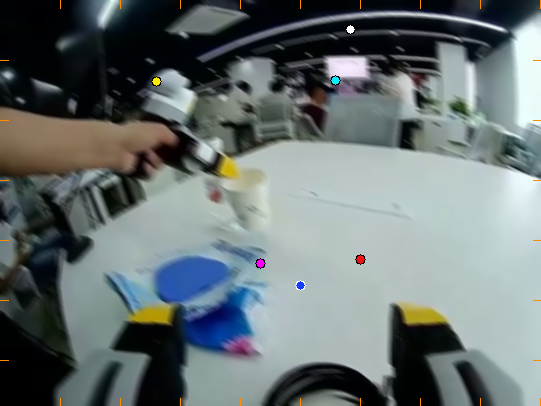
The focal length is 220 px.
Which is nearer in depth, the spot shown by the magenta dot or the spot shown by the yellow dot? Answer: The spot shown by the yellow dot
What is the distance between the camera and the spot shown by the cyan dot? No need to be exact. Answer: 2914 mm
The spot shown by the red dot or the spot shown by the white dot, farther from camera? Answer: The spot shown by the white dot
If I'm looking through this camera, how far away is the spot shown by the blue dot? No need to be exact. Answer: 292 mm
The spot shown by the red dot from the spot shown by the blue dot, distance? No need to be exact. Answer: 105 mm
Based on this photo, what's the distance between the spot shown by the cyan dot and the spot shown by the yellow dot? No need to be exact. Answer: 3351 mm
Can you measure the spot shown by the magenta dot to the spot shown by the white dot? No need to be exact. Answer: 5427 mm
